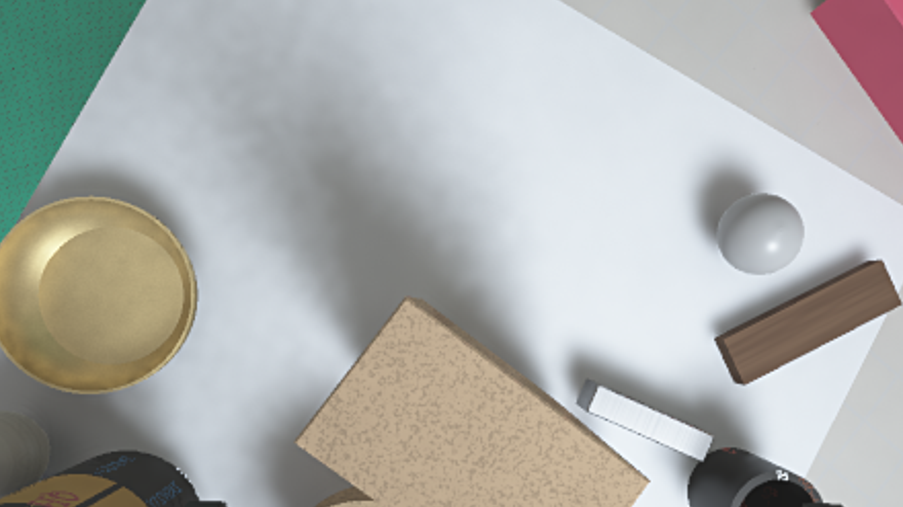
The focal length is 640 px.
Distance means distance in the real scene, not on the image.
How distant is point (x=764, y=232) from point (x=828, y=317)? Approx. 0.071 metres
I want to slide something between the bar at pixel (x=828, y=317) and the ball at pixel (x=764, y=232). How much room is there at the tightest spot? Approx. 0.022 metres
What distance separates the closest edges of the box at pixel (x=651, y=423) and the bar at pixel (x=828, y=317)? Approx. 0.032 metres
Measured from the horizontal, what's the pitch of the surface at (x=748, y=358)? Approx. 1 degree
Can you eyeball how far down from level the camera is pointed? Approx. 86 degrees
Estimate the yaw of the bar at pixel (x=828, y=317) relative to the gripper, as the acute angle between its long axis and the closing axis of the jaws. Approx. 26 degrees
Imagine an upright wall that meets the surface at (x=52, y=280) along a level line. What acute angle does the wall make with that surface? Approx. 89 degrees
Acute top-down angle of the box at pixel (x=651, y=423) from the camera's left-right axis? Approx. 24 degrees
